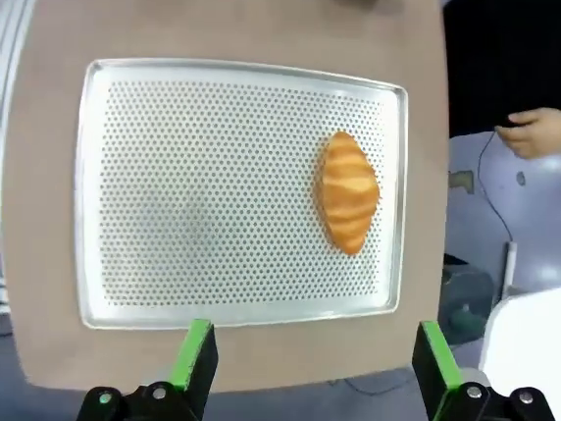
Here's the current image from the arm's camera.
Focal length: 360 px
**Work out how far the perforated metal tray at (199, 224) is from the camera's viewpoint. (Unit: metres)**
0.387 m, roughly.

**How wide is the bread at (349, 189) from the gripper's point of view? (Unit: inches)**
I'd say 2.6 in.

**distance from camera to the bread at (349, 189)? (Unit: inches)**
The camera is 15.4 in from the bread at (349, 189).

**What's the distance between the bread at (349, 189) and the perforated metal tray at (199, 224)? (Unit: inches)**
About 6.8 in.

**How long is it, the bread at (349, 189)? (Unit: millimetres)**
Looks like 139 mm.

